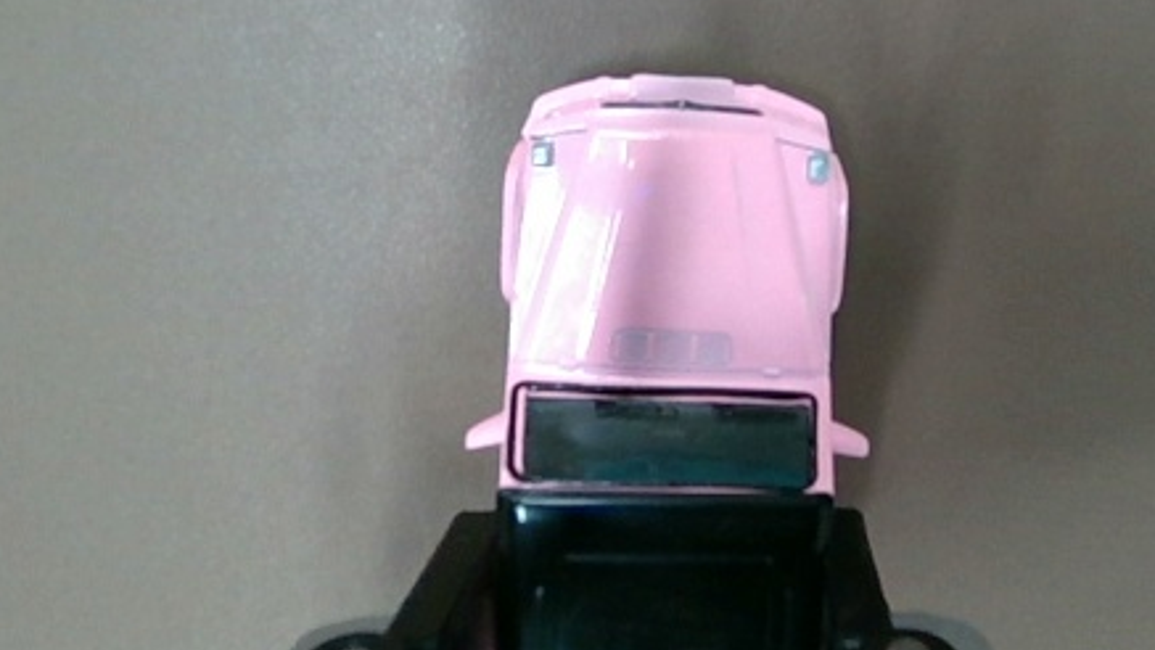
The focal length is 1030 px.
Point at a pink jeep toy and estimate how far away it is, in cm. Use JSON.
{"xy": [672, 257], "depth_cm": 13.8}
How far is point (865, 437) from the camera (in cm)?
18.0
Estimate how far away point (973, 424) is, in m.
0.181
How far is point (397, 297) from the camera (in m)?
0.173
